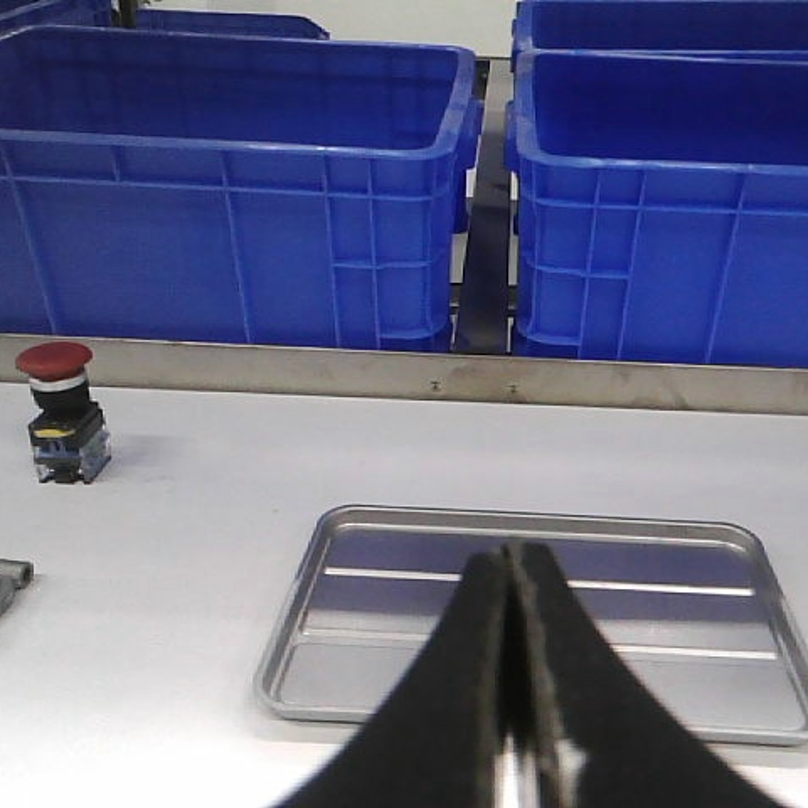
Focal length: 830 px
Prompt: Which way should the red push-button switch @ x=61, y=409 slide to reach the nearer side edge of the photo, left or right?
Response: left

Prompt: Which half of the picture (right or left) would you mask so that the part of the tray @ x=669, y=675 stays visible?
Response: left

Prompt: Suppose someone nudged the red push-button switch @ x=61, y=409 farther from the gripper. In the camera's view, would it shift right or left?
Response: left

